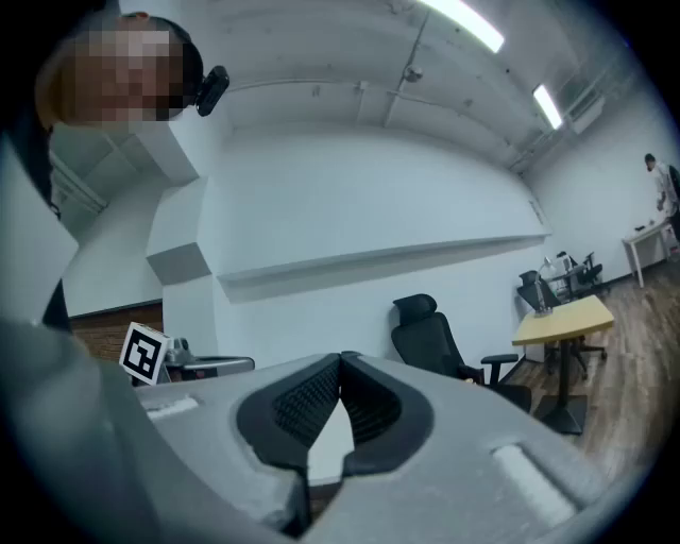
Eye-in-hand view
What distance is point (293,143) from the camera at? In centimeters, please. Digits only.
119.5
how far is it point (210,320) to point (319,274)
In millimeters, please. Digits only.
699
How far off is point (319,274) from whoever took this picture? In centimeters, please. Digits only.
105.4
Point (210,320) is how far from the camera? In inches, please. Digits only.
27.6
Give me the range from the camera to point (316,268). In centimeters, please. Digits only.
106.5
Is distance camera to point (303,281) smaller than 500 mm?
No
